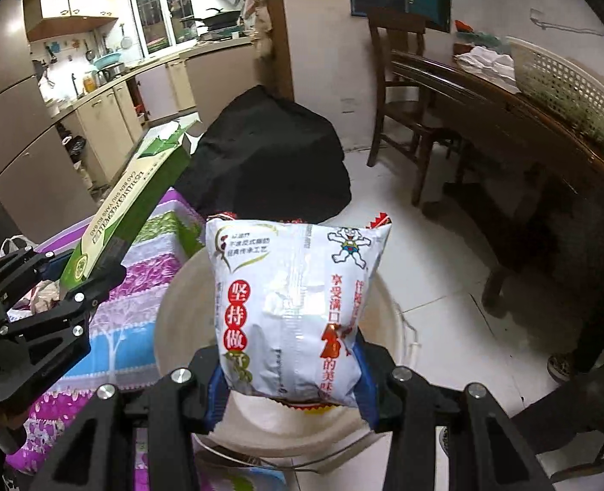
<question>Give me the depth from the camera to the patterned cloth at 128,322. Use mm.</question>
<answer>I'd say 298 mm.</answer>
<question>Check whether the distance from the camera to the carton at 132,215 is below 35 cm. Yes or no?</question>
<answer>Yes.</answer>
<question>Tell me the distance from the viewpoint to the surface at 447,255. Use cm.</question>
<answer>The surface at 447,255 sits about 99 cm away.</answer>
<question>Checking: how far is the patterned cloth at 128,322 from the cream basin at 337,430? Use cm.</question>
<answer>I'd say 31 cm.</answer>
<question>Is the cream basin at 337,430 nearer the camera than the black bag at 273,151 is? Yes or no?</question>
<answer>Yes.</answer>
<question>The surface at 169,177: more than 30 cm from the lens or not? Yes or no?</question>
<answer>No.</answer>
